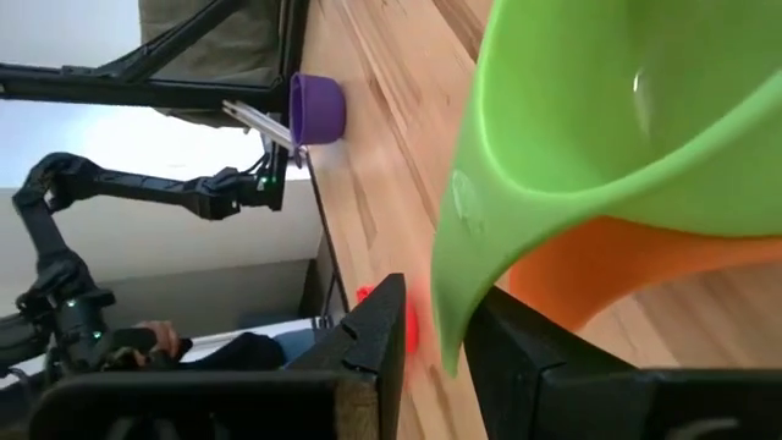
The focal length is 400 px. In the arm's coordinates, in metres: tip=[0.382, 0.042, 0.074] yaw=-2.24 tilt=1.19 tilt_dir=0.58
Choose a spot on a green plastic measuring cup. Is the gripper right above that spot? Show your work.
Green plastic measuring cup: pixel (623, 121)
Where the gripper would land: (436, 288)
Error right in the image ≈ -0.001 m
Error up in the image ≈ 0.051 m
Image right, in the arm's axes = (cos(yaw), sin(yaw)) = (cos(-2.24), sin(-2.24)) = (-0.620, -0.784)
Image up, in the arm's axes = (-sin(yaw), cos(yaw)) = (0.784, -0.620)
Move = error right · image right + error up · image up = -0.001 · (-0.620, -0.784) + 0.051 · (0.784, -0.620) = (0.041, -0.031) m
Target = tip + move = (0.382, 0.042) + (0.041, -0.031) = (0.423, 0.011) m
Distance to move = √(0.041² + (-0.031)²) = 0.051 m
Lined up (within 0.02 m)? 0.051 ≥ 0.02, so no
